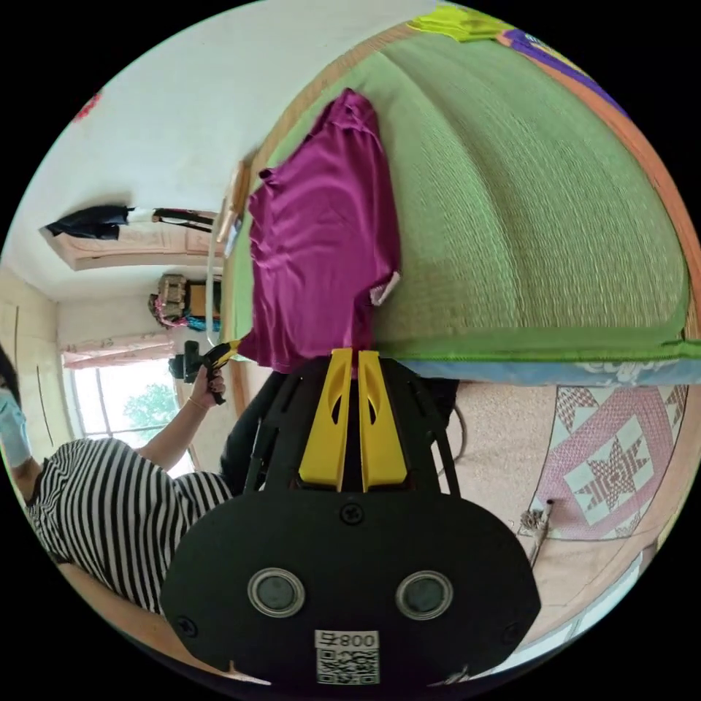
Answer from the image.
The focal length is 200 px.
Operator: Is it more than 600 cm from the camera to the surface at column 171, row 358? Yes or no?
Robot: No.
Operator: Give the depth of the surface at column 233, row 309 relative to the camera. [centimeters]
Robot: 100.6
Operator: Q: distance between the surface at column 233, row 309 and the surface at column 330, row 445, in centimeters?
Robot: 116.5
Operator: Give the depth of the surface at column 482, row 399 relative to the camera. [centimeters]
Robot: 69.3
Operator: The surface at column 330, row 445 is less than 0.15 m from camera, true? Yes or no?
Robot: Yes.
